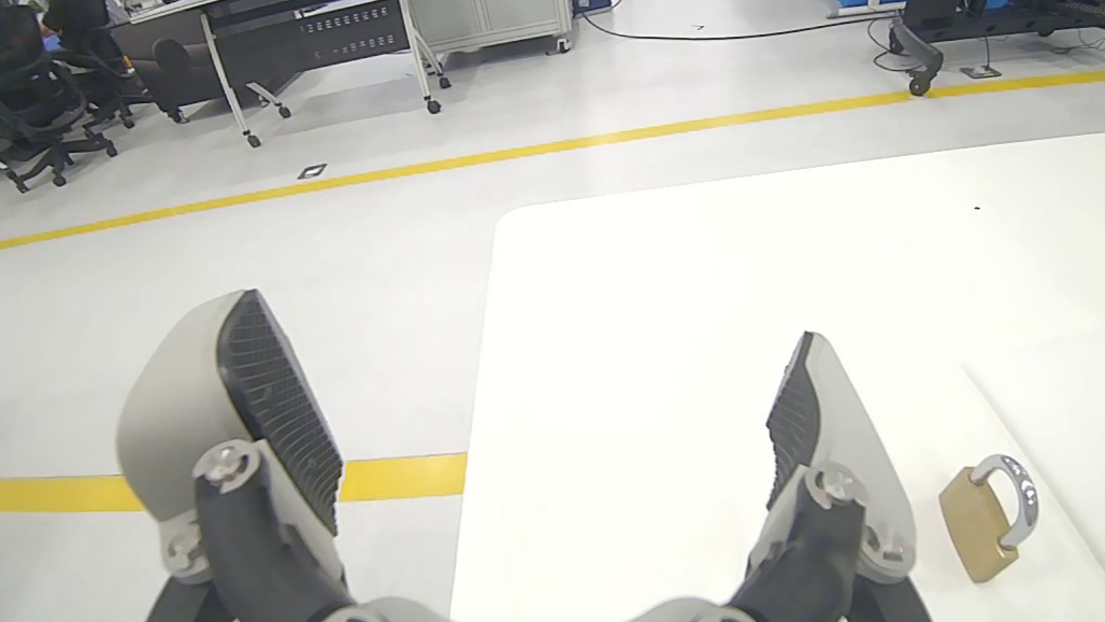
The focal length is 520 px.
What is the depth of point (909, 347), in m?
0.328
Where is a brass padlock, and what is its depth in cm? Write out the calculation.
Pixel: (988, 541)
Opposite edges: (971, 468), (1015, 559)
Span in the image = sqrt((1015 - 971)^2 + (559 - 468)^2) = 101 px
Physical span ≈ 4.2 cm
Distance from the camera = focal length * physical span / span in the image = 520 * 4.2 / 101 = 21.6 cm
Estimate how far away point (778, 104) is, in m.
2.105
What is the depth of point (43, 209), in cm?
288.1
